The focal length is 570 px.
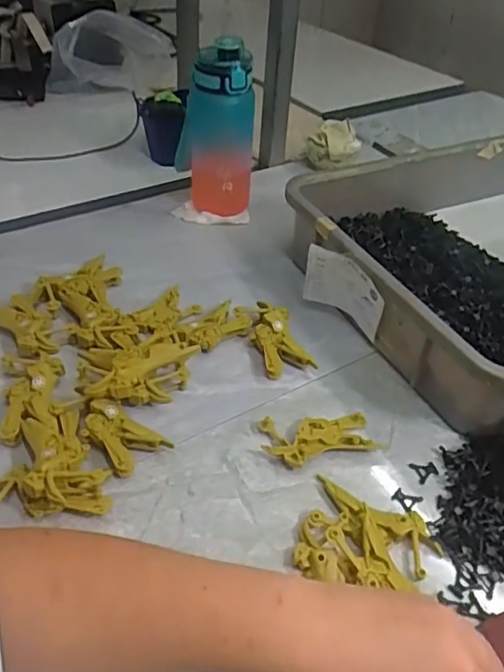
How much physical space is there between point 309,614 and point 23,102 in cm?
119.6

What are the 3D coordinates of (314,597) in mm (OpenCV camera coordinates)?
(34, 144, 315)

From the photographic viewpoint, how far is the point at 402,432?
52.3cm

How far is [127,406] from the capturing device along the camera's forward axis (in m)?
0.52

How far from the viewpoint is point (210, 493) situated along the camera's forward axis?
0.47m

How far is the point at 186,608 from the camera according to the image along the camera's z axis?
312 mm

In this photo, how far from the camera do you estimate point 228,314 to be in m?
0.61

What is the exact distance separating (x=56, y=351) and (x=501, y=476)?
16.64 inches

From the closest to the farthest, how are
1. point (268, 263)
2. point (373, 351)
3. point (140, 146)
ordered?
point (373, 351) < point (268, 263) < point (140, 146)

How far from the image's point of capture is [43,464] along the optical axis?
1.442ft

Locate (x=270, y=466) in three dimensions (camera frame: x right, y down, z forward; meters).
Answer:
(0.016, 0.112, 0.489)

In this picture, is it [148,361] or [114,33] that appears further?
[114,33]

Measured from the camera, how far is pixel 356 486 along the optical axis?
476mm

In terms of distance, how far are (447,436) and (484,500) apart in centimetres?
7.6

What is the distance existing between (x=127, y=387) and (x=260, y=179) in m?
0.53

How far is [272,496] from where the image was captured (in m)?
0.47

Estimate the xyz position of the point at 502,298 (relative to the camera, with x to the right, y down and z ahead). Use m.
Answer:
(0.278, -0.041, 0.631)

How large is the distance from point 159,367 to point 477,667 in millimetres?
342

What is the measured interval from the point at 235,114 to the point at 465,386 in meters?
0.43

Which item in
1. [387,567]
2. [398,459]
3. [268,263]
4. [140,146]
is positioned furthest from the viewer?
[140,146]

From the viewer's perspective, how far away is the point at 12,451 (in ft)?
1.61

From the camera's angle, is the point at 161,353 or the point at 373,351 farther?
the point at 373,351

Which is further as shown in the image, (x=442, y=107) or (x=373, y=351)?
(x=442, y=107)
